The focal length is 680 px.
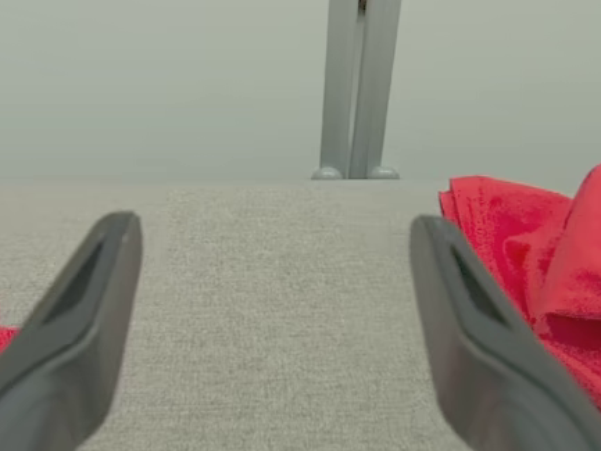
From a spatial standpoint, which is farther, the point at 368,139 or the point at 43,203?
the point at 368,139

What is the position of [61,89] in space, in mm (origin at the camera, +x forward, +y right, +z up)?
(744, -269, 154)

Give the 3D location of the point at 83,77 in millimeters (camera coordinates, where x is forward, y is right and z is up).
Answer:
(741, -243, 167)

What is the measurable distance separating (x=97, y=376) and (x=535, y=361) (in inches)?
2.04

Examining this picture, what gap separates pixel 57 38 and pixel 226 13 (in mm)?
187

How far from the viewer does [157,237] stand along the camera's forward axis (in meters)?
0.41

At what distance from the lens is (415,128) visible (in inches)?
32.53

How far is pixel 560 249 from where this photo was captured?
0.31 m

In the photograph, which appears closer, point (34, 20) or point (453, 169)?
point (34, 20)

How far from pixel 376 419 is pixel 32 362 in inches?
8.96

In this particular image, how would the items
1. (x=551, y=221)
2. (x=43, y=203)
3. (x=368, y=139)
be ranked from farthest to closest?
(x=368, y=139) → (x=43, y=203) → (x=551, y=221)

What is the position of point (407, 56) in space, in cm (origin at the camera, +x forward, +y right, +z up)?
(78.0, 12.2, 19.5)

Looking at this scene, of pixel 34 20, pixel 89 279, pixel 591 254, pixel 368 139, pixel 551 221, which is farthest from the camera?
pixel 368 139

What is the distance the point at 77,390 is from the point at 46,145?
0.76 meters

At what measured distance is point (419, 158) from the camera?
2.777 feet

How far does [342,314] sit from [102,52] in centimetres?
51.1

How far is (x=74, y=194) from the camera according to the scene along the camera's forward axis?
0.46 metres

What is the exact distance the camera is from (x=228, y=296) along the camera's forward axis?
35.4cm

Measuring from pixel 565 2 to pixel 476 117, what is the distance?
159 millimetres

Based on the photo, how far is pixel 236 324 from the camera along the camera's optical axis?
333 mm

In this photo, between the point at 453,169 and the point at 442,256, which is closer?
the point at 442,256

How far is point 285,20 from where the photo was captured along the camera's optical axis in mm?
739

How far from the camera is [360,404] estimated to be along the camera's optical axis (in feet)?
0.96
